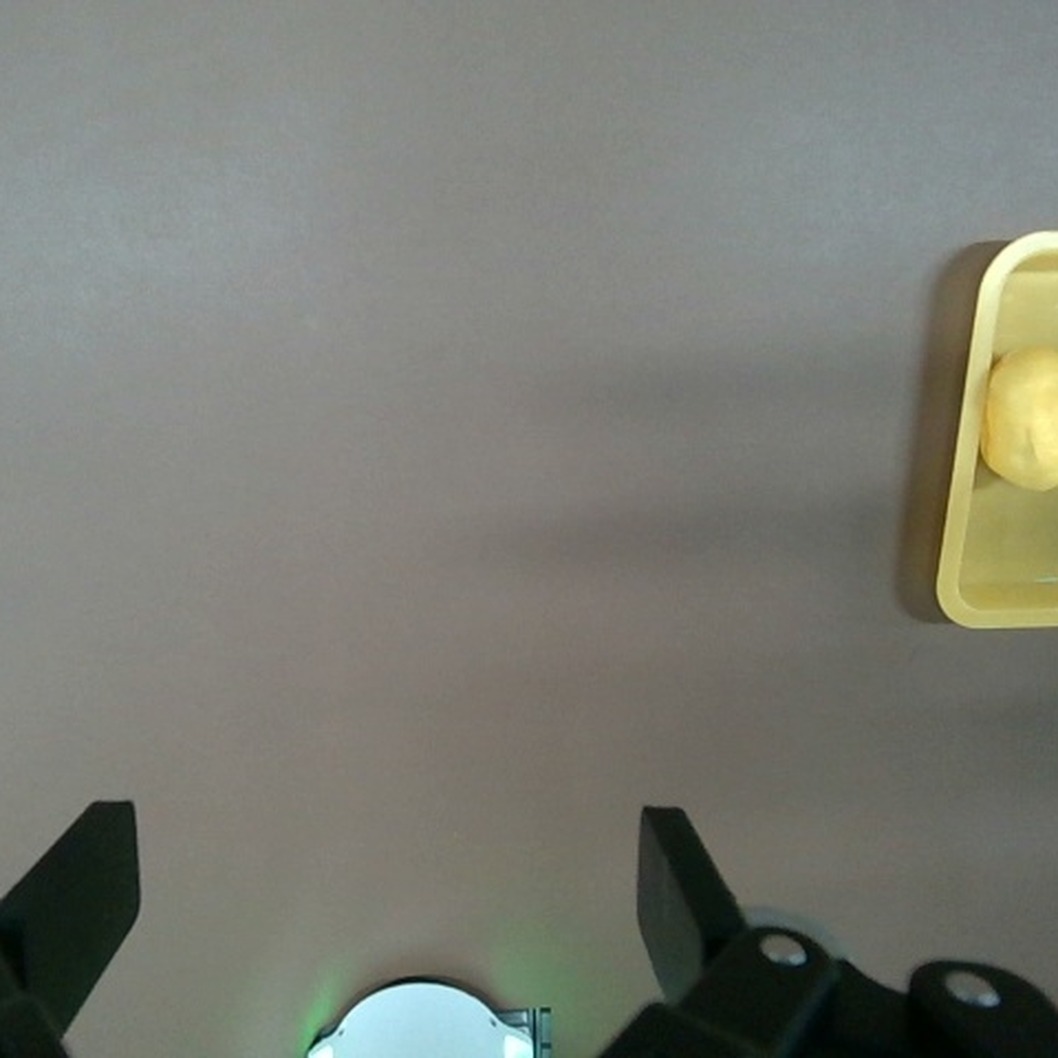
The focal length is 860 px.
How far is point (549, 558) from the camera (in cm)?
59.2
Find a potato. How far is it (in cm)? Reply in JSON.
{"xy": [1032, 417], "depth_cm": 53.6}
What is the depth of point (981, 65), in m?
0.516
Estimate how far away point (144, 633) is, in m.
0.601
